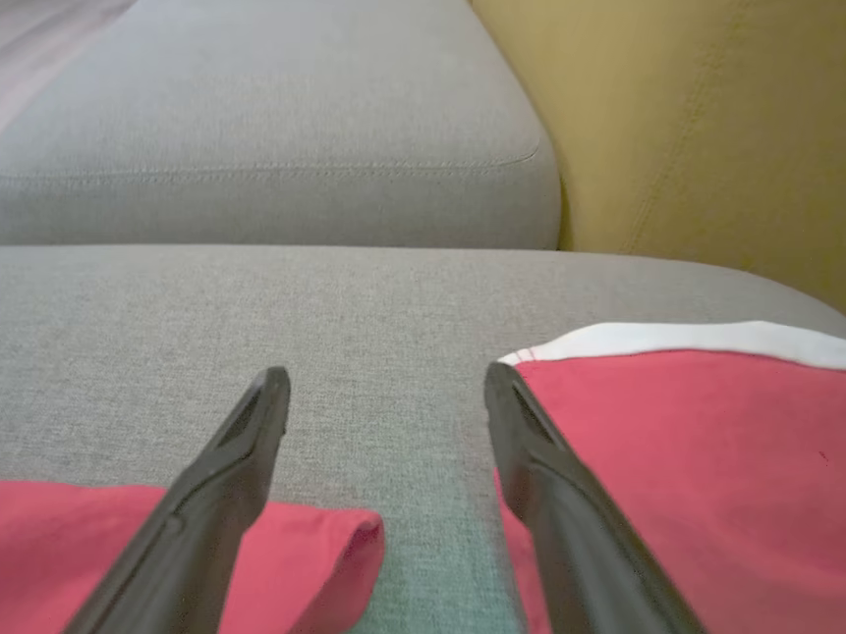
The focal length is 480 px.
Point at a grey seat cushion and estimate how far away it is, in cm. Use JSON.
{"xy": [288, 109], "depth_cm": 43.2}
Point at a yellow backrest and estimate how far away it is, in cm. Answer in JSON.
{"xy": [764, 84], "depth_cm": 29.7}
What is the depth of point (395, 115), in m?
0.433
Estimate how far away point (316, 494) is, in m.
0.164
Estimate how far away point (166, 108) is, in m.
0.433
